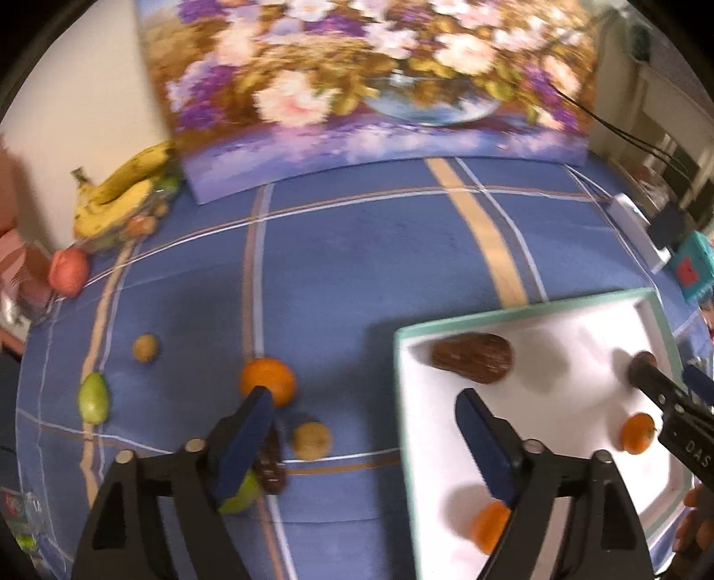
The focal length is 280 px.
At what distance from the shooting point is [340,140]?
10.46 inches

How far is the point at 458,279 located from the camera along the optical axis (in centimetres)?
20.8

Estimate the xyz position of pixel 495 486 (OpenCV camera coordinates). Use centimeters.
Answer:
(4.2, 5.4, 6.6)

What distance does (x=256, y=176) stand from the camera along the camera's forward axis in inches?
11.09

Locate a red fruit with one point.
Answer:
[68,272]

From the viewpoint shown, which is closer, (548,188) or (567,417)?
(567,417)

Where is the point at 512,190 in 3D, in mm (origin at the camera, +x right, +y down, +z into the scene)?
(176, -143, 259)

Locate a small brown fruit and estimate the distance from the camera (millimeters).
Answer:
(146, 348), 188 millimeters

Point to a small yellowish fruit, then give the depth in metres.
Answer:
(311,441), 0.152 metres

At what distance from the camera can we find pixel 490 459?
2.83 inches

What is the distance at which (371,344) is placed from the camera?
0.193m

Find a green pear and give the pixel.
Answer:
[93,397]

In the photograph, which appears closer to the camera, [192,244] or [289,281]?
[289,281]

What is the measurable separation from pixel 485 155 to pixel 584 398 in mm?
309

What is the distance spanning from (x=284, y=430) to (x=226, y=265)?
0.529 ft

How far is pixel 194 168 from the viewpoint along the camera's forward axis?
25.2 cm

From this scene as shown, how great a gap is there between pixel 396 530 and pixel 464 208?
28.0 centimetres

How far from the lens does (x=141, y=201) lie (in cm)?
24.2

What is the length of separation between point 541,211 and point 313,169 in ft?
0.876

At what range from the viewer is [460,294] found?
7.96 inches

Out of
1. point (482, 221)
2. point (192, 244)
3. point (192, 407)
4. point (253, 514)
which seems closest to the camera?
point (253, 514)
